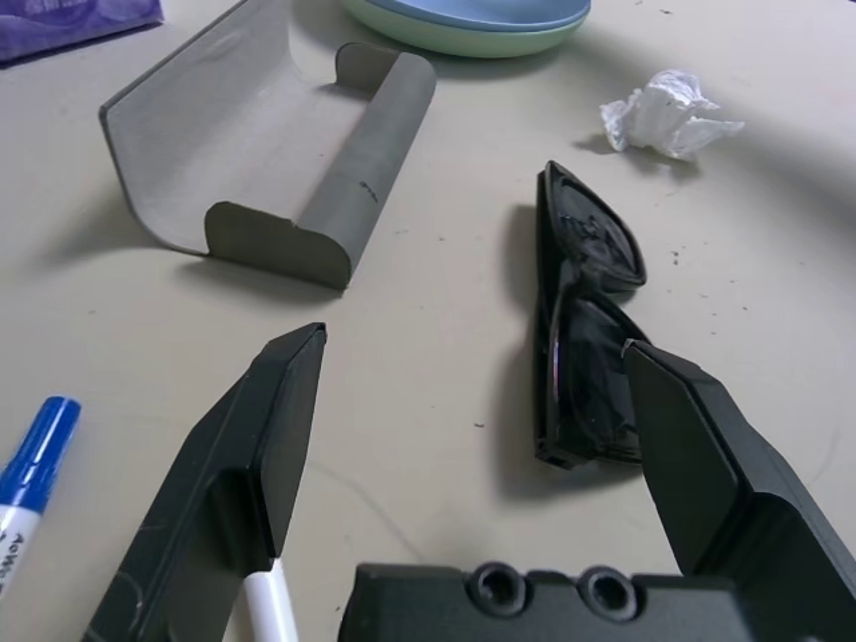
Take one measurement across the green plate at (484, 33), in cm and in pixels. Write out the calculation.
Physical size ≈ 13.2 cm
Edge pixels: (366, 25), (564, 39)
Size in the image = √((564 - 366)² + (39 - 25)²) = 198 px
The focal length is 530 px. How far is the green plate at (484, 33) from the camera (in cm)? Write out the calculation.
Distance from the camera = focal length × physical size / size in the image = 530 × 13.2 / 198 = 35.3 cm
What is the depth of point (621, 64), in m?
0.384
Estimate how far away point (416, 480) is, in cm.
16.5
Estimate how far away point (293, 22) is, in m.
0.350
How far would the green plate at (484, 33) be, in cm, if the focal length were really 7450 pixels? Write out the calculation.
Distance from the camera = focal length × physical size / size in the image = 7450 × 13.2 / 198 = 496.7 cm
